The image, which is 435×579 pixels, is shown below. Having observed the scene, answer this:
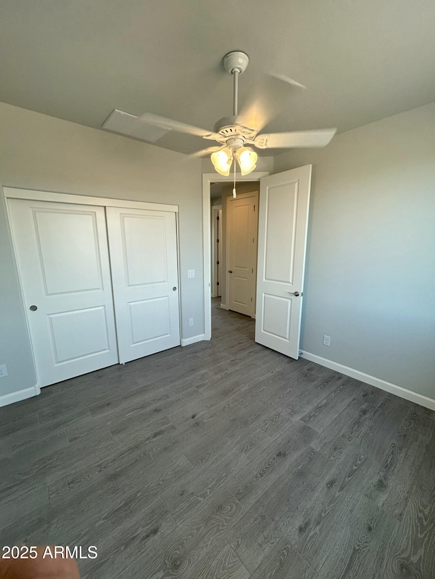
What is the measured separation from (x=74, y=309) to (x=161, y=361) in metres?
1.18

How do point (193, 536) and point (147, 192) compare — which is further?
point (147, 192)

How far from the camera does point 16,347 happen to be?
2.13 meters

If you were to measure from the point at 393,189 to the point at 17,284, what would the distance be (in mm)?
3544

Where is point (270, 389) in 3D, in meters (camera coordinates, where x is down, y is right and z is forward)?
(1.03, 0.54, 2.35)

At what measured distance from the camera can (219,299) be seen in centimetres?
610

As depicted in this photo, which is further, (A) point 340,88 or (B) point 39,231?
(B) point 39,231

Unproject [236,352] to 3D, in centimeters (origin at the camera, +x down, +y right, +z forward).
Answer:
(87, 27, 313)

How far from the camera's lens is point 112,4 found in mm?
1104

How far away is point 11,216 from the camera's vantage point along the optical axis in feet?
6.67

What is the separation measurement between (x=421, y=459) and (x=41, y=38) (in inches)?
139

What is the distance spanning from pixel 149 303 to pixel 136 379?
3.04ft

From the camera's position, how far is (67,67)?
1.49 m

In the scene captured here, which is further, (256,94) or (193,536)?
(256,94)

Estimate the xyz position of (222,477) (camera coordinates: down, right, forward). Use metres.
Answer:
(1.22, 0.03, 1.48)

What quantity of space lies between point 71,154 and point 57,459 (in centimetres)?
258

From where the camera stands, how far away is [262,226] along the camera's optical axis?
3059 mm

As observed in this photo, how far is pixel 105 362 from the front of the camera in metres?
2.73

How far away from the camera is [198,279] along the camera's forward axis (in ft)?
11.0

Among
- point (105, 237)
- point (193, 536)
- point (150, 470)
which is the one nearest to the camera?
point (193, 536)

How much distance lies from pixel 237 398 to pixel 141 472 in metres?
1.01

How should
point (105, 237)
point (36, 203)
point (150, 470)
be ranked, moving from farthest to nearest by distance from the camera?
point (105, 237), point (36, 203), point (150, 470)

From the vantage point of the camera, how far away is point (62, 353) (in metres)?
2.44
